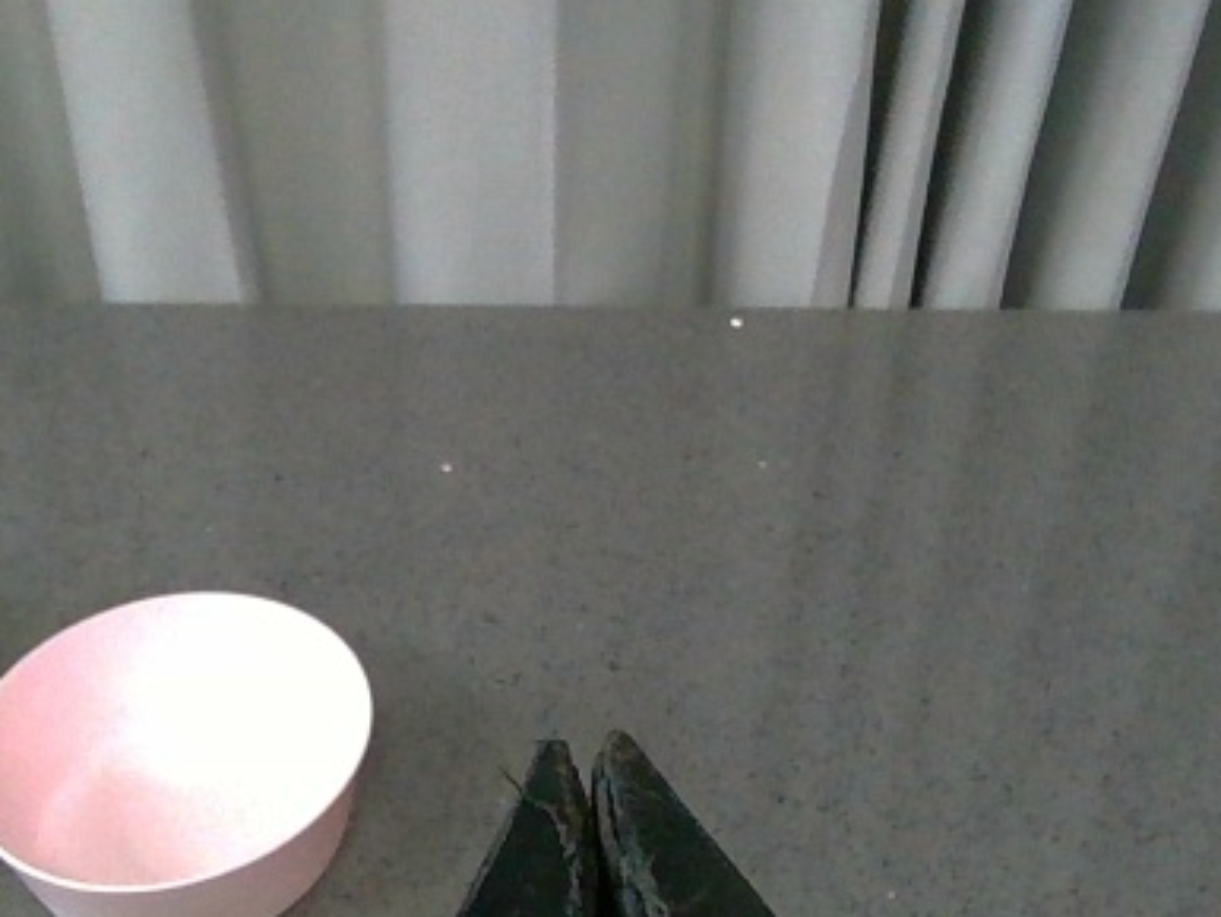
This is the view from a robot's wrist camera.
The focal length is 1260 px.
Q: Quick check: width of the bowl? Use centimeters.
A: 12.1 cm
